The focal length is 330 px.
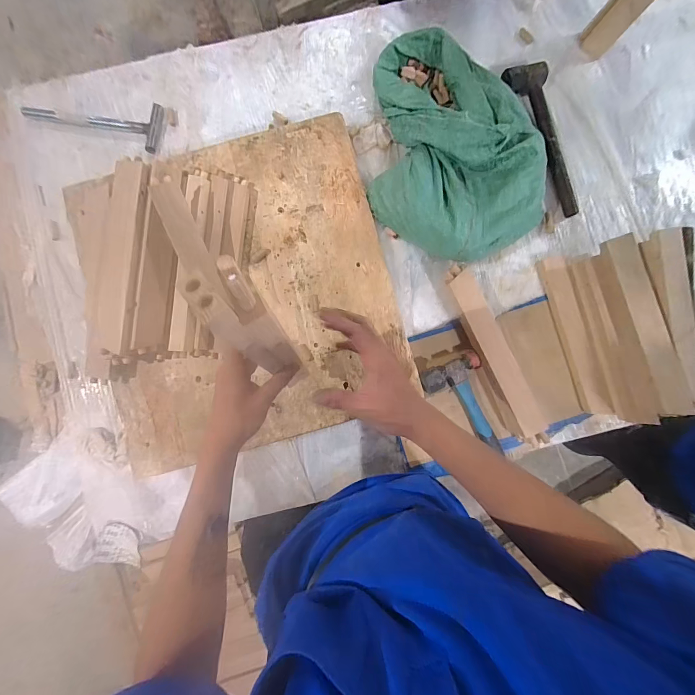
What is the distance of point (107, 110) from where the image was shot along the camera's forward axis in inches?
27.15

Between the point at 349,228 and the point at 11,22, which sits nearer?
the point at 349,228

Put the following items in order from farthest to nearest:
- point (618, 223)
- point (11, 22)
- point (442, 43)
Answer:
point (11, 22)
point (618, 223)
point (442, 43)

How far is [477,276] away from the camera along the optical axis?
2.303 ft

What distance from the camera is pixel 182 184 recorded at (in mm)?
621

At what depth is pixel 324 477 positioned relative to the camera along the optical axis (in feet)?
2.243

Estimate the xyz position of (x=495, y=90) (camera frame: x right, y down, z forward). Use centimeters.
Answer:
(28.3, -49.2, 63.2)

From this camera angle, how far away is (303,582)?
431 mm

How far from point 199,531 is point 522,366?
0.657 metres

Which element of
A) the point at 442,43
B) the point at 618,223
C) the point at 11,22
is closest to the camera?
the point at 442,43

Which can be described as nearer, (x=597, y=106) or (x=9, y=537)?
(x=597, y=106)

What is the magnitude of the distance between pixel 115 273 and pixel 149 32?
1.597 m

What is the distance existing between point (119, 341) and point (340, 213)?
46.9 cm

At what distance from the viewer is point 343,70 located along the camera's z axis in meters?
0.706

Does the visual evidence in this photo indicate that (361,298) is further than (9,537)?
No

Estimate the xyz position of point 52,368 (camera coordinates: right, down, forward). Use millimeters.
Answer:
(-610, 44, 682)

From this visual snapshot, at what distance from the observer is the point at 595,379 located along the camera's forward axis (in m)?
0.666

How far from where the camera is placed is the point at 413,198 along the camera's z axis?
613 millimetres

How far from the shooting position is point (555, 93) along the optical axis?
71.4cm

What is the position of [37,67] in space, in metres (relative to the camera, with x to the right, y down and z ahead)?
(-1.354, -1.224, 1.445)

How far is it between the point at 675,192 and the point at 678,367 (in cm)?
39.7

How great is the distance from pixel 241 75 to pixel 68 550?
3.437ft

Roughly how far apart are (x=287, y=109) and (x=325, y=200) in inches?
9.49
